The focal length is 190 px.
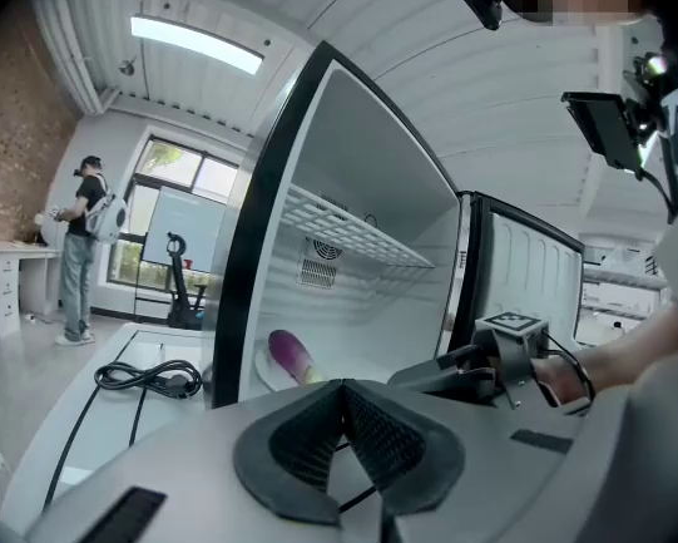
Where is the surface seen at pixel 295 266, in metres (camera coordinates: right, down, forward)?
(-0.090, -0.011, 0.382)

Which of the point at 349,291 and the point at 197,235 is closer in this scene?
the point at 349,291

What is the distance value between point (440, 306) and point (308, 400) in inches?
14.83

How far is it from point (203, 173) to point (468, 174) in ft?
12.508

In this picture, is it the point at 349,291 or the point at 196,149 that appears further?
the point at 196,149

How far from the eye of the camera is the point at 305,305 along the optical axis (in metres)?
0.401

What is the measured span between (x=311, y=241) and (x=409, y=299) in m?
0.262

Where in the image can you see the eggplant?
(288, 353)

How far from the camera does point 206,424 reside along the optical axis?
0.051m

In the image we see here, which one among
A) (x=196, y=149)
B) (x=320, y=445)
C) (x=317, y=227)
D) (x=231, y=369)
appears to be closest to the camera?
(x=320, y=445)

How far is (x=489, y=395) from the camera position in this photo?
0.456 feet

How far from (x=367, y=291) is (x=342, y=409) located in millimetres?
429

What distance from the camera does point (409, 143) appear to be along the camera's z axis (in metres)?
0.262

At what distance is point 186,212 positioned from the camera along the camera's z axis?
2323 mm

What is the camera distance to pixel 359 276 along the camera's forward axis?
0.493 metres

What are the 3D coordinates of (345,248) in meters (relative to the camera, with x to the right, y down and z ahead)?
(0.015, -0.054, 0.447)

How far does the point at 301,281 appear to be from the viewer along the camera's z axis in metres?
0.395

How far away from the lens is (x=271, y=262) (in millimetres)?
350
